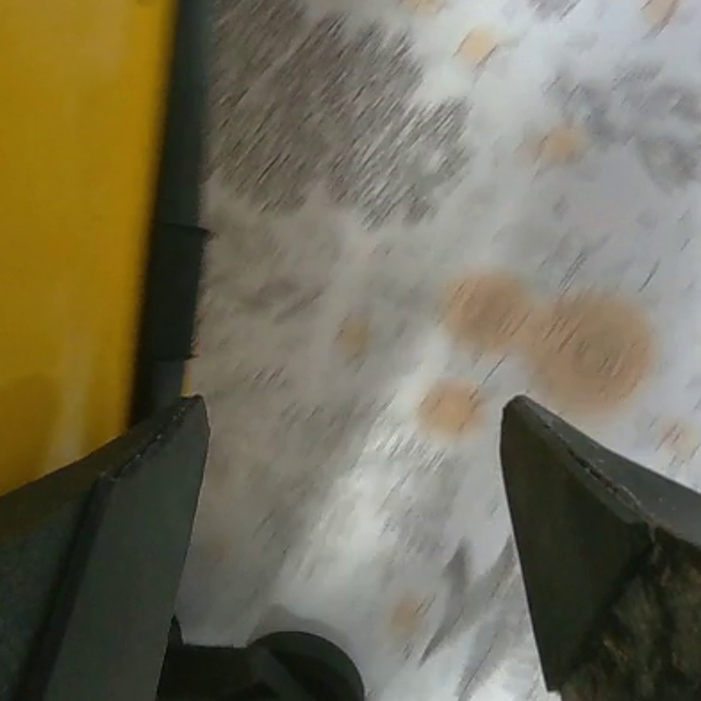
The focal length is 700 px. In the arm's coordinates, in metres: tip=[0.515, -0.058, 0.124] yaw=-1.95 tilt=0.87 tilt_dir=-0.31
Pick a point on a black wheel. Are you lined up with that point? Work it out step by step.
Black wheel: pixel (295, 684)
Going straight down, the gripper lands at: (379, 373)
Offset right in the image ≈ -0.026 m
Offset up in the image ≈ -0.102 m
Image right, in the arm's axes = (cos(yaw), sin(yaw)) = (cos(-1.95), sin(-1.95)) = (-0.370, -0.929)
Image up, in the arm's axes = (-sin(yaw), cos(yaw)) = (0.929, -0.370)
Move = offset right × image right + offset up × image up = -0.026 × (-0.370, -0.929) + (-0.102) × (0.929, -0.370) = (-0.085, 0.062) m
Goal = tip + move = (0.515, -0.058) + (-0.085, 0.062) = (0.430, 0.004) m
Length of the move = √((-0.085)² + 0.062²) = 0.105 m
Lined up (within 0.02 m)? 0.105 ≥ 0.02, so no
